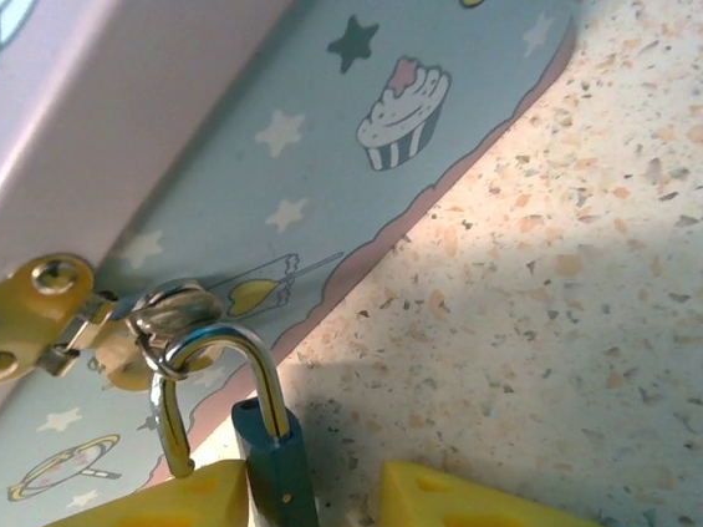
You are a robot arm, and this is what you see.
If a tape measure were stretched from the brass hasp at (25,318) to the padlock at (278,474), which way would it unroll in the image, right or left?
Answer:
right
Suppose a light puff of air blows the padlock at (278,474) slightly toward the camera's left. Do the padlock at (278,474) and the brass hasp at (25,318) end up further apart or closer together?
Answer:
closer together
